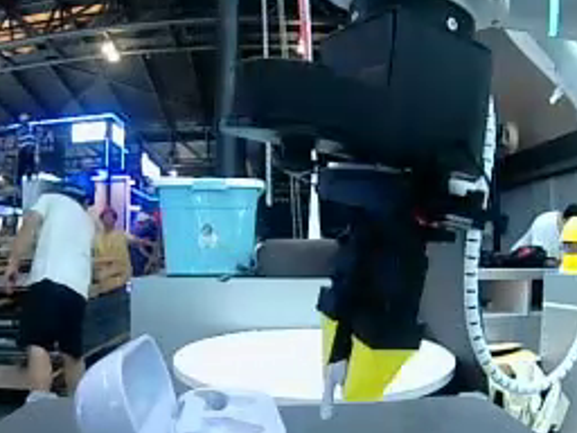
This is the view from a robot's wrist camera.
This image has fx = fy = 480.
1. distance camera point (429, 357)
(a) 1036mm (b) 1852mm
a
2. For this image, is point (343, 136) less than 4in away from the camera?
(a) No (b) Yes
a
